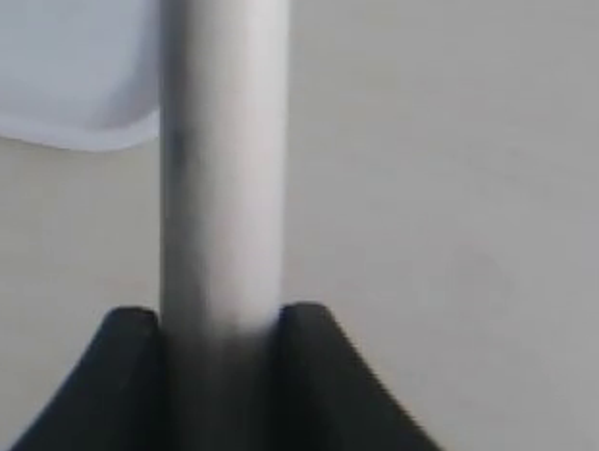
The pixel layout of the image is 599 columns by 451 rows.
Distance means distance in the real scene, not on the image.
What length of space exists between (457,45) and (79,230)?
5.12 inches

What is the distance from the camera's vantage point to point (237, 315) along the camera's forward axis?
10.5 cm

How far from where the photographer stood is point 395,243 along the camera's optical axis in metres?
0.299

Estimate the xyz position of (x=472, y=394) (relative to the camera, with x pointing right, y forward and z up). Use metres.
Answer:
(0.052, 0.305, -0.050)

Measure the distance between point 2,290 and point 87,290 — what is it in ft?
0.084

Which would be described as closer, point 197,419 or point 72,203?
point 197,419

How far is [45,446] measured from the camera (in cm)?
8.5

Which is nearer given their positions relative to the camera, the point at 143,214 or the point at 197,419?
the point at 197,419

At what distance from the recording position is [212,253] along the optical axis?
0.338 ft

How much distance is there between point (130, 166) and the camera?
288 millimetres

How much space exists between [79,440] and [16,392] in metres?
0.216

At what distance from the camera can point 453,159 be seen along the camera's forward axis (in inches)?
11.79

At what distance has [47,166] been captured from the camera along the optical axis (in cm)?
28.5

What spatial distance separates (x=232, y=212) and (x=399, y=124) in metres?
0.201

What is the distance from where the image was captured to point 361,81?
11.60 inches

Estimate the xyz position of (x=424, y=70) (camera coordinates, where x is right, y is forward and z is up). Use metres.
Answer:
(0.039, 0.297, 0.048)

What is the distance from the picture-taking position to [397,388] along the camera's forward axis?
0.991 feet

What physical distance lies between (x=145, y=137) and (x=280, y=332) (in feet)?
0.602

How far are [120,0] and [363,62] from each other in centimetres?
7.8

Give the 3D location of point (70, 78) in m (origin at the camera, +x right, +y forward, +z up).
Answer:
(-0.070, 0.283, 0.045)
